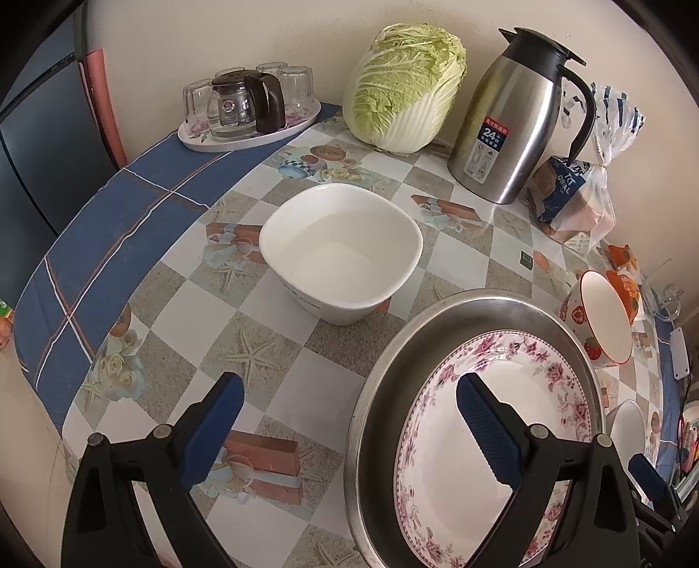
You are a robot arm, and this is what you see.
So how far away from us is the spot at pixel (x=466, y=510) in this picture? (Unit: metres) 0.13m
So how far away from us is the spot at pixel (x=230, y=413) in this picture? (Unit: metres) 0.09m
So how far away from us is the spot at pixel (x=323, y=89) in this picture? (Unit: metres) 0.43m
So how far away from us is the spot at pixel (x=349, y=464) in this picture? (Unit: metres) 0.12m
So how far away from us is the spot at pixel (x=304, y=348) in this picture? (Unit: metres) 0.21m
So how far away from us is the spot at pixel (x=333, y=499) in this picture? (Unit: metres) 0.15m
